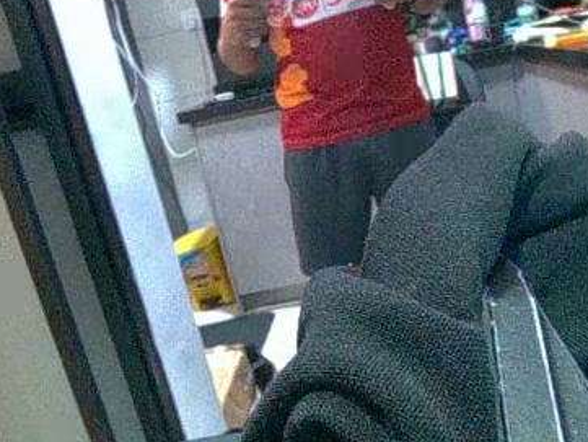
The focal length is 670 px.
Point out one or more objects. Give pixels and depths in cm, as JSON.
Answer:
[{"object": "dark knit cloth", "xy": [396, 382], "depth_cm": 7.3}]

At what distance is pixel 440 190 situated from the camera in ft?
0.35

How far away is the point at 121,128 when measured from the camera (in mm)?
1172

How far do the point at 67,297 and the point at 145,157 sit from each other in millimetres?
329

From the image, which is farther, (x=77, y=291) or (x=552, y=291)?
(x=77, y=291)

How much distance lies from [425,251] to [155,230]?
1.17 meters

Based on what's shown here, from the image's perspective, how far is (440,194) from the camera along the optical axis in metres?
0.10

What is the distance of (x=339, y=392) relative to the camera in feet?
0.25

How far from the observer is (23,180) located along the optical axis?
0.92 meters

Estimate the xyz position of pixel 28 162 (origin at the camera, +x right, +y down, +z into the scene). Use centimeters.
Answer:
(-37.7, -8.6, 100.0)

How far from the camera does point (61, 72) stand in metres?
1.03

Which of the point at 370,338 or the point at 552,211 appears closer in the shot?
the point at 370,338

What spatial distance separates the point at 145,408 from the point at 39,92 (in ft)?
1.73

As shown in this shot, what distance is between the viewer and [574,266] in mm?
108

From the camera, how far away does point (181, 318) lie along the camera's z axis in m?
1.27

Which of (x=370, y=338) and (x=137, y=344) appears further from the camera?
(x=137, y=344)

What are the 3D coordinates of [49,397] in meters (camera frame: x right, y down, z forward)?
(-0.346, 0.250, 1.015)

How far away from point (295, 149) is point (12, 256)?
62.7 cm
